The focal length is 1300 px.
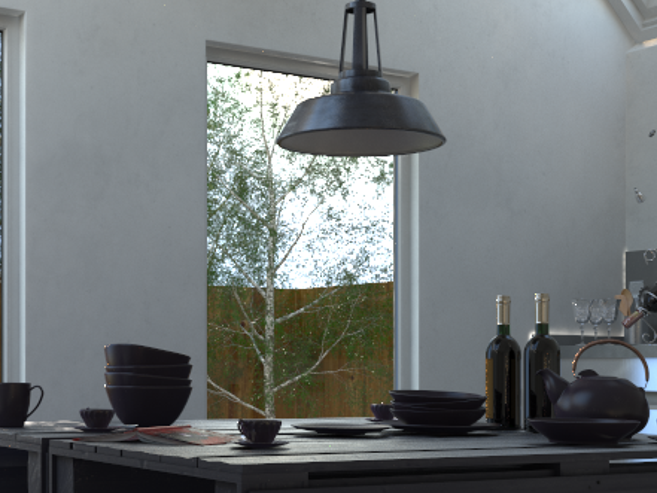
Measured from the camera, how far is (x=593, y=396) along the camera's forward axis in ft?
9.66

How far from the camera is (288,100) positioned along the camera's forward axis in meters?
5.04

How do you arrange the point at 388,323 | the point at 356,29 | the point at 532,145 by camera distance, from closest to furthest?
the point at 356,29 < the point at 388,323 < the point at 532,145

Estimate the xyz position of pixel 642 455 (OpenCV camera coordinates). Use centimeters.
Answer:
(60, 40, 255)

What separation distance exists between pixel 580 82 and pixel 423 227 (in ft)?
3.61

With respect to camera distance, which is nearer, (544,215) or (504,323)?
(504,323)

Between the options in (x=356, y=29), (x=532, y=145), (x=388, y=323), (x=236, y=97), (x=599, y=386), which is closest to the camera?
(x=599, y=386)

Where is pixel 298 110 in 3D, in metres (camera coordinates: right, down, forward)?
(-0.07, -0.33, 3.28)

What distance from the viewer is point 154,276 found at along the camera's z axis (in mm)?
4563

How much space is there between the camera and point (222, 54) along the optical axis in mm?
4868

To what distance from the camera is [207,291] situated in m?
4.77

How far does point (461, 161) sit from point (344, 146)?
1926 mm

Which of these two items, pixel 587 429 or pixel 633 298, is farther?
pixel 633 298

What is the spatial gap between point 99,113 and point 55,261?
1.77 feet

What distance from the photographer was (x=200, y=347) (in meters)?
4.65

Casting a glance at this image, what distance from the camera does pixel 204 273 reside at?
4.68 m

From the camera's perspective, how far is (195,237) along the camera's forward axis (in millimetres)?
4675

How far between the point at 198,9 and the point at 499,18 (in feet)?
4.74

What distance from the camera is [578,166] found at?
581 cm

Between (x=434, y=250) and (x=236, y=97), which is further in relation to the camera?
(x=434, y=250)

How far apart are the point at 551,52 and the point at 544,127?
0.33 meters

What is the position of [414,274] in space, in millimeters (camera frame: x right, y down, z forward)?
(340, 117, 5273)

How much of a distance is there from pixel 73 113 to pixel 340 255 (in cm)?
124
